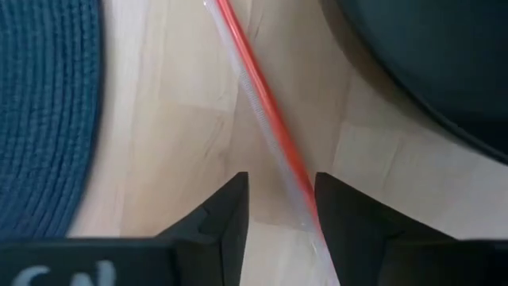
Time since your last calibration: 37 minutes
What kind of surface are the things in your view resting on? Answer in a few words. A light wooden surface
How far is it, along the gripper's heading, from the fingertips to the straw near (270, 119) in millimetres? 26
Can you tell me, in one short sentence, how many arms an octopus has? An octopus has eight arms.
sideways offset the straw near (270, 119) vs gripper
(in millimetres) left 2
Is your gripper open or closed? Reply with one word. Open
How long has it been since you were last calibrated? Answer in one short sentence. It has been 37 minutes since my last calibration.
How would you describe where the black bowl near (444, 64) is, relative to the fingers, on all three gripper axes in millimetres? right 75 / up 48 / forward 22
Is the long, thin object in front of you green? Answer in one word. No
